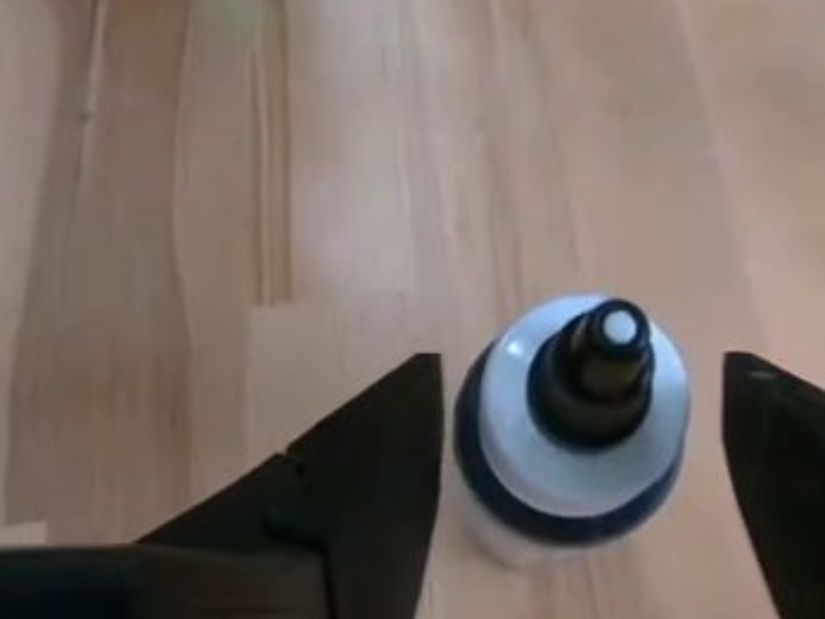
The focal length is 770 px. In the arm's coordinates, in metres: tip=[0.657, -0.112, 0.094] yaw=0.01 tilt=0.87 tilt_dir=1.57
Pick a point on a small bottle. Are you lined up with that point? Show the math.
Small bottle: at (582, 444)
Where the gripper would land, going straight down: (593, 382)
Error right in the image ≈ -0.003 m
Error up in the image ≈ -0.013 m
Image right, in the arm's axes = (cos(yaw), sin(yaw)) = (cos(0.01), sin(0.01)) = (1.000, 0.010)
Image up, in the arm's axes = (-sin(yaw), cos(yaw)) = (-0.010, 1.000)
Move = error right × image right + error up × image up = -0.003 × (1.000, 0.010) + (-0.013) × (-0.010, 1.000) = (-0.003, -0.013) m
New position = tip + move = (0.657, -0.112) + (-0.003, -0.013) = (0.654, -0.125) m
Distance to move = √((-0.003)² + (-0.013)²) = 0.013 m
Lined up (within 0.02 m)? 0.013 < 0.02, so yes
